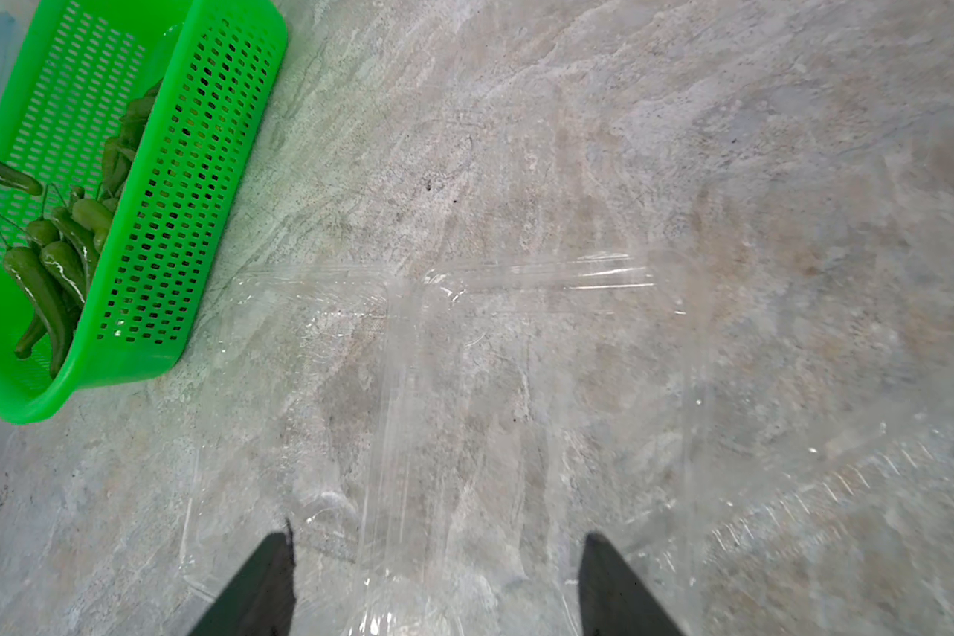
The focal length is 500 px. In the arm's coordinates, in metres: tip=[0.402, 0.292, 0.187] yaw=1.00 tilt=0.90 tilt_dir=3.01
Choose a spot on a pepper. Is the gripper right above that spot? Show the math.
Pepper: at (21, 260)
Going straight down, the gripper lands at: (613, 497)
Offset right in the image ≈ -0.392 m
Offset up in the image ≈ 0.139 m
Image right, in the arm's axes = (cos(yaw), sin(yaw)) = (cos(1.00), sin(1.00)) = (0.540, 0.841)
Image up, in the arm's axes = (-sin(yaw), cos(yaw)) = (-0.841, 0.540)
Move = offset right · image right + offset up · image up = -0.392 · (0.540, 0.841) + 0.139 · (-0.841, 0.540) = (-0.329, -0.255) m
New position = tip + move = (0.402, 0.292) + (-0.329, -0.255) = (0.073, 0.037) m
Distance to move = √((-0.329)² + (-0.255)²) = 0.416 m
Lined up (within 0.02 m)? 0.416 ≥ 0.02, so no
